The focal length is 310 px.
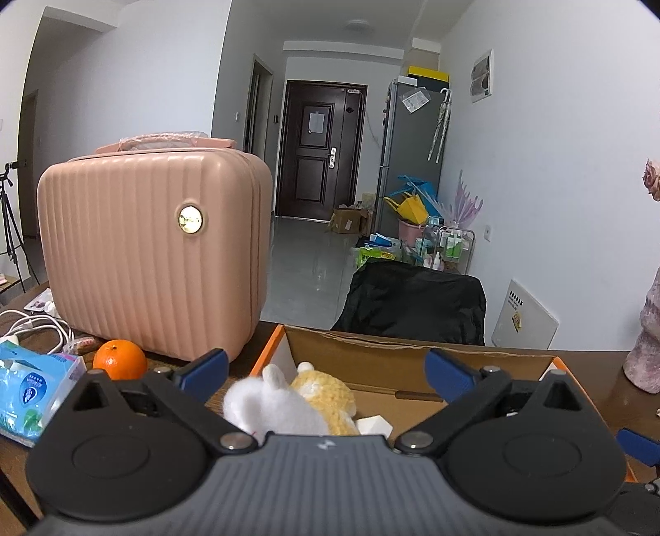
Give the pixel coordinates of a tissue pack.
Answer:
(32, 391)

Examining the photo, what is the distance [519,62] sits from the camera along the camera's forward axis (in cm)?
110.4

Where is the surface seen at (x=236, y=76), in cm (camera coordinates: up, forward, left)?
(188.9, 238.3, 85.8)

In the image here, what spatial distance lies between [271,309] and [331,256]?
1.28 m

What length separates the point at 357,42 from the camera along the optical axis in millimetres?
3311

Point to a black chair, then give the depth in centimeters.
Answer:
[412, 300], 108.2 centimeters

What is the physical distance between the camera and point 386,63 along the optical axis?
3641 mm

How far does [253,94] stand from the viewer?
310.9 centimetres

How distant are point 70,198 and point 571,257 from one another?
1309mm

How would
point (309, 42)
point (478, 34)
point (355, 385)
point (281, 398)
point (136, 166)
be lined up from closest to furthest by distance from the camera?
point (281, 398), point (136, 166), point (355, 385), point (478, 34), point (309, 42)

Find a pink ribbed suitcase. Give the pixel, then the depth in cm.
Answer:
(152, 256), 27.0 cm

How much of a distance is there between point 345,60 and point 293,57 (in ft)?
2.50

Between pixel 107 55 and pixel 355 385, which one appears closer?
pixel 355 385

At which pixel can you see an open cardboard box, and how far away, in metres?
(412, 355), 0.308 metres

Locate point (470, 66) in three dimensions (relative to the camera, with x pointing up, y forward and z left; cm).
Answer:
(162.8, 180.1, -110.9)

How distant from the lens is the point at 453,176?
2267 mm

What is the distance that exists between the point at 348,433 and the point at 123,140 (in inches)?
16.58

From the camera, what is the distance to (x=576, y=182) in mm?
814

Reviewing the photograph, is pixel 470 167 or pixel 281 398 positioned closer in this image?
pixel 281 398

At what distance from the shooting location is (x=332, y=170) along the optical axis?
4.38m

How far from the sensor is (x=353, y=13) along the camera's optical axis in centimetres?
245.9
